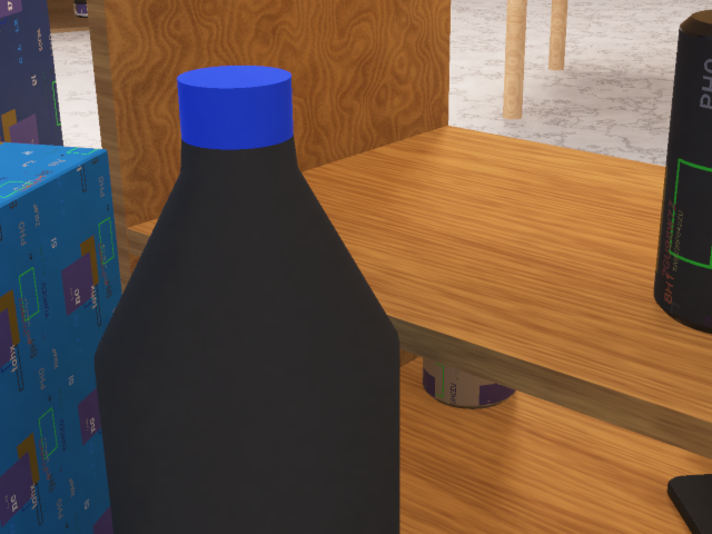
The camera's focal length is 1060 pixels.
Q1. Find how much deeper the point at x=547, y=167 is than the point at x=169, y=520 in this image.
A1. approx. 36.3 centimeters

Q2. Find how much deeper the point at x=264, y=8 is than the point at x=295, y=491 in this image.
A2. approx. 31.0 centimeters

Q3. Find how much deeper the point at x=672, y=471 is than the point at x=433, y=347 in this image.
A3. approx. 20.5 centimeters

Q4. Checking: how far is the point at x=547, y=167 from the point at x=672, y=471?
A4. approx. 20.0 centimeters

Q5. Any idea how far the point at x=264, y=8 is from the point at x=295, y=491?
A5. approx. 37.2 centimeters

